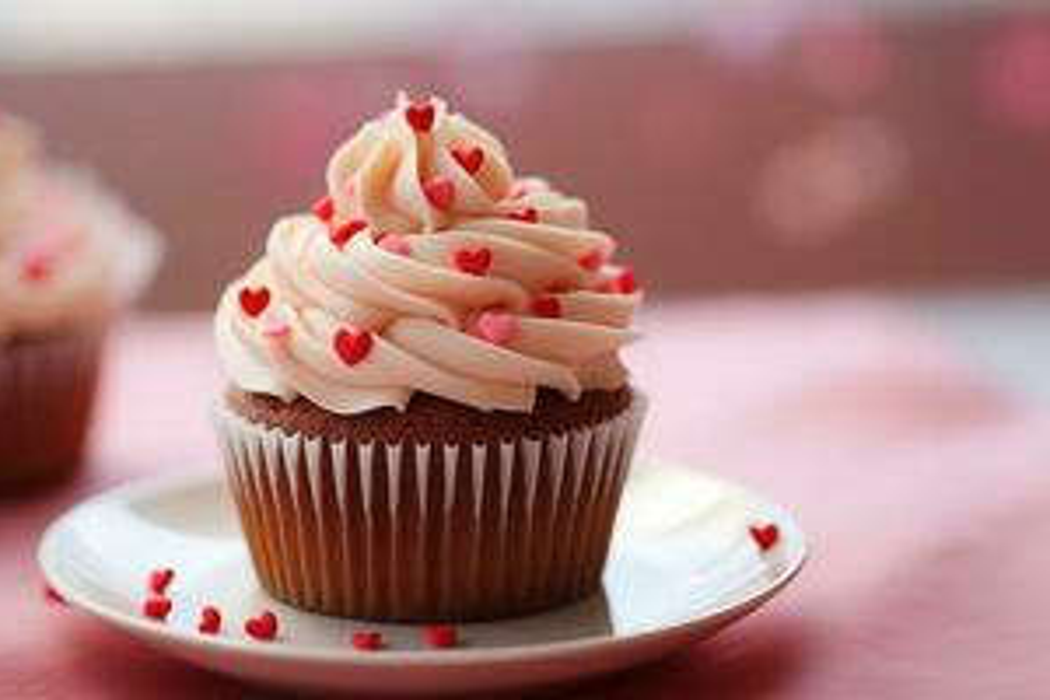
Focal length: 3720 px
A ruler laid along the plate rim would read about 4.6 inches.
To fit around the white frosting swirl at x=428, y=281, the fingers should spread 2.7 inches.
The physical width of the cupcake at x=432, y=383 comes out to 2.8 inches.
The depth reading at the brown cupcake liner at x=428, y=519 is 25.0 inches.
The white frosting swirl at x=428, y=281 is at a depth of 24.7 inches.
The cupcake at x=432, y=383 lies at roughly 24.6 inches from the camera.
